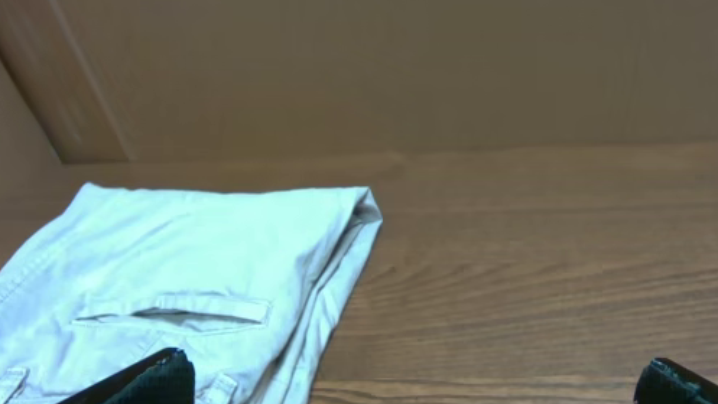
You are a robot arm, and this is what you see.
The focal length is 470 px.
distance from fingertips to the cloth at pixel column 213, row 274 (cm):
28.0
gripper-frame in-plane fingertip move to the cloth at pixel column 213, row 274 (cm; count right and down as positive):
-14.7, 11.6
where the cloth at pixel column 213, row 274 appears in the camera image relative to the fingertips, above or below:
above
